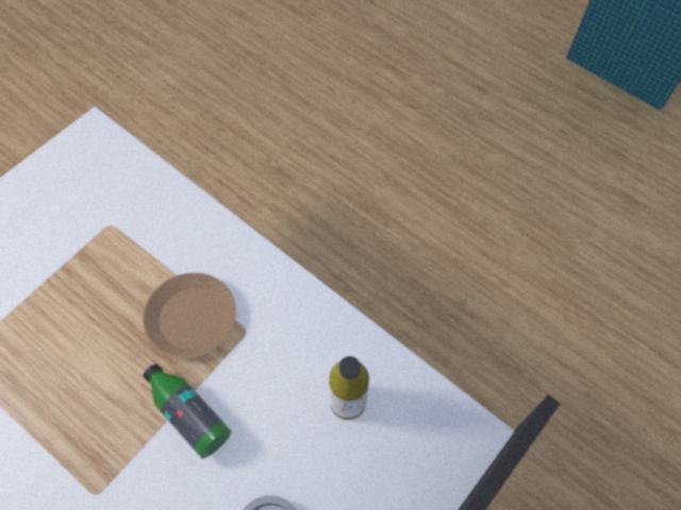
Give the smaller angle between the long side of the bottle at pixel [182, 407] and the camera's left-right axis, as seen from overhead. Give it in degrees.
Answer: around 45°
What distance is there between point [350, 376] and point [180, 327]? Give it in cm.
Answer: around 36.3cm
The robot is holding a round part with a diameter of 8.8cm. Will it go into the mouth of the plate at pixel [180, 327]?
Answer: yes
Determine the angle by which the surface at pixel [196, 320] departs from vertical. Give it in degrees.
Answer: around 90°
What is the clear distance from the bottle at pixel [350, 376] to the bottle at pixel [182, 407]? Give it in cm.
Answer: around 15.9cm
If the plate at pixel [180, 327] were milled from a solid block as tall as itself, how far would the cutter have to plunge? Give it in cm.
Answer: around 1.7cm
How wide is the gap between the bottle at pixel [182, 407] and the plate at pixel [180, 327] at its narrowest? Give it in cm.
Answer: around 2.3cm
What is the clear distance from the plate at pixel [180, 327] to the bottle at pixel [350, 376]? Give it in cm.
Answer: around 19.6cm
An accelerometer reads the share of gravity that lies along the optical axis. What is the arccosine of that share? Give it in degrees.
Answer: around 28°
